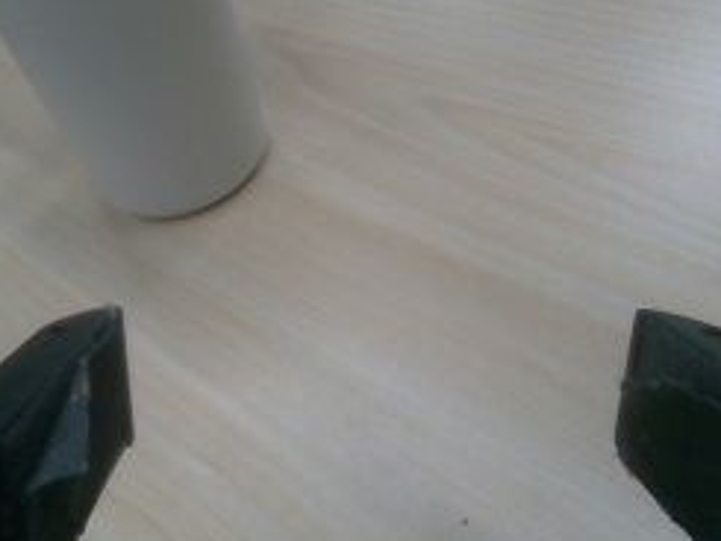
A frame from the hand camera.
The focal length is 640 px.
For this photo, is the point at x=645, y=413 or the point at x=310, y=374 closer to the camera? point at x=645, y=413
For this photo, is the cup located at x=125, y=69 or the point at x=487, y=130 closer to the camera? cup located at x=125, y=69
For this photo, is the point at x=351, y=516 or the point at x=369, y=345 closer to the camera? point at x=351, y=516
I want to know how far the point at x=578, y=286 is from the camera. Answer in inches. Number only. 7.6
